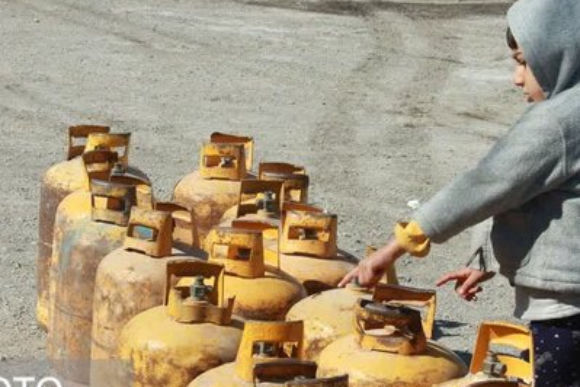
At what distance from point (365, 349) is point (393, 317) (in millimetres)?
137

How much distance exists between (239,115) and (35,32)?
11.7 feet

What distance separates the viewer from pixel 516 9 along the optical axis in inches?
165

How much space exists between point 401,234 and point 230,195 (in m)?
1.62

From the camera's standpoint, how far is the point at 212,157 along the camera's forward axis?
5.83 meters

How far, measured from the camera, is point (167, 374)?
4.22m

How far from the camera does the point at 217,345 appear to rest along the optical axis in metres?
4.18

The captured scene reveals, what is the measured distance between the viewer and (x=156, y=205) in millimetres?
5236

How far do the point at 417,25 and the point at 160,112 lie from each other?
512 centimetres

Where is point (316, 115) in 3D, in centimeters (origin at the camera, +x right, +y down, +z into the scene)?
(18, -54, 1114)

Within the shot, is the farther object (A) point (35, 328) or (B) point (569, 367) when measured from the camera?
(A) point (35, 328)

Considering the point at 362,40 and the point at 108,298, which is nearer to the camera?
the point at 108,298

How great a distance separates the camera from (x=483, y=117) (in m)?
11.5

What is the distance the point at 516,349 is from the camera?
4292mm

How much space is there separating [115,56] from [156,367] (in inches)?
349

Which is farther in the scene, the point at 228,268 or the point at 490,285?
the point at 490,285

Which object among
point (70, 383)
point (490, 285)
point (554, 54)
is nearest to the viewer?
point (554, 54)

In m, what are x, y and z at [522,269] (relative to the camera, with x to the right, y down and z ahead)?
(0.61, 0.20, 4.19)

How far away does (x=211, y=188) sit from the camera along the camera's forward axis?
5774 mm

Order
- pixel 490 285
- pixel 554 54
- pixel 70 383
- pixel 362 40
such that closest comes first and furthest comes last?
pixel 554 54
pixel 70 383
pixel 490 285
pixel 362 40

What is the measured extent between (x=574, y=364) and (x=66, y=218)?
1.95 meters

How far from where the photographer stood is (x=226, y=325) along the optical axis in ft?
14.0

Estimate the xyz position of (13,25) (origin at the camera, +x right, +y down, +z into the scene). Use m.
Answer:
(-2.45, -1.49, 14.07)
